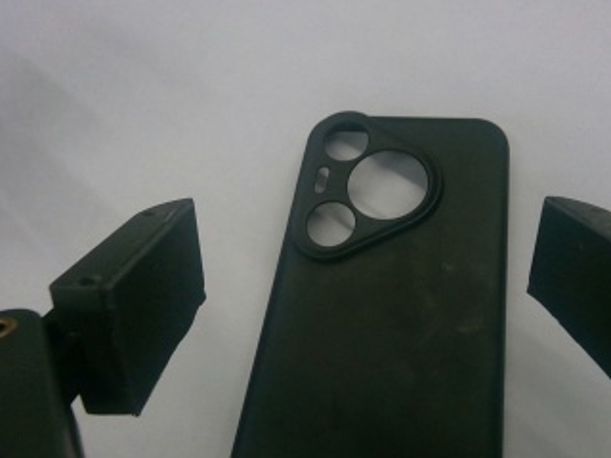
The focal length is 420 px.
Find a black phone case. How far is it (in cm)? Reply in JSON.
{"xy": [375, 384], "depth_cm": 12.2}
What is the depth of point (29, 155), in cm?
21.1
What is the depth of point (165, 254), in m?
0.069
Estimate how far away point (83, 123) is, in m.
0.213
